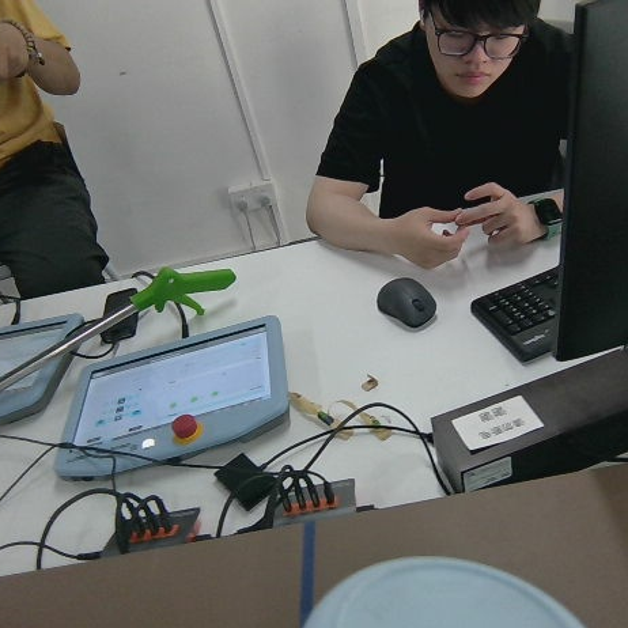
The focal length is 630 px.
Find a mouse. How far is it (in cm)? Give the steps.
Pixel: (404, 299)
Opposite edges: (397, 318), (418, 282)
Apparent size = sqrt((418 - 397)**2 + (318 - 282)**2) = 42 px
Real size ~ 6.4 cm
Distance = focal length * real size / apparent size = 630 * 6.4 / 42 = 96.0 cm
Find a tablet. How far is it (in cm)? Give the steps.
Pixel: (169, 401)
Opposite edges: (64, 432), (285, 370)
Apparent size = sqrt((285 - 64)**2 + (432 - 370)**2) = 230 px
Real size ~ 29.6 cm
Distance = focal length * real size / apparent size = 630 * 29.6 / 230 = 81.1 cm
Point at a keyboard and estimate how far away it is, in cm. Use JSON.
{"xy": [519, 313], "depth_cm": 85.3}
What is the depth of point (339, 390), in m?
0.82
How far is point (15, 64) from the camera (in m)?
1.21
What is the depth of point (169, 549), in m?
0.55
